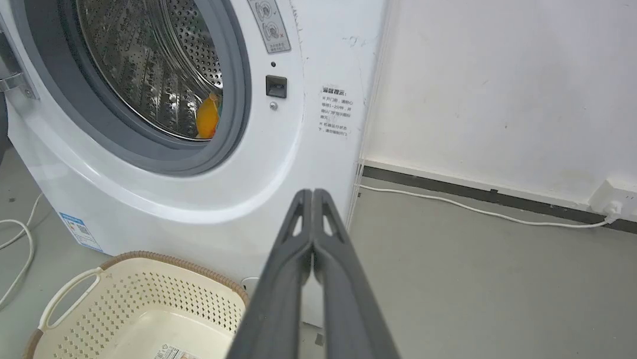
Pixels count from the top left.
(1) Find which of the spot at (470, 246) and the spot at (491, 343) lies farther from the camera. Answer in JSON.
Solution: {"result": "spot at (470, 246)"}
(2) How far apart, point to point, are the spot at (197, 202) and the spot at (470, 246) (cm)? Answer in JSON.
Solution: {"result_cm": 68.0}
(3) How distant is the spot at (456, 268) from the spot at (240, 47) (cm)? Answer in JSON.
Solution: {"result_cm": 68.5}
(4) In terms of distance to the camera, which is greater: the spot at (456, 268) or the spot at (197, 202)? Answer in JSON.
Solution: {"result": "spot at (456, 268)"}
